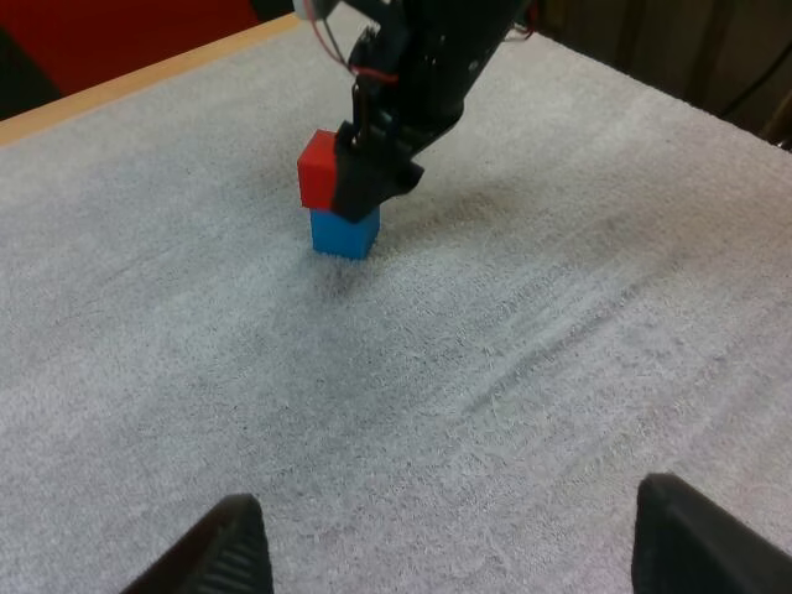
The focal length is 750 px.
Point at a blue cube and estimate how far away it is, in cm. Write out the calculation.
Pixel: (344, 234)
Edges: (312, 236), (376, 234)
Apparent size = sqrt((376 - 312)**2 + (236 - 234)**2) = 64 px
Physical size ~ 4.6 cm
Distance from the camera = focal length * physical size / apparent size = 750 * 4.6 / 64 = 53.9 cm
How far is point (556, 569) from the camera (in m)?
0.390
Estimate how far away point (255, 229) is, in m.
0.565
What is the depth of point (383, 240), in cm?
56.2
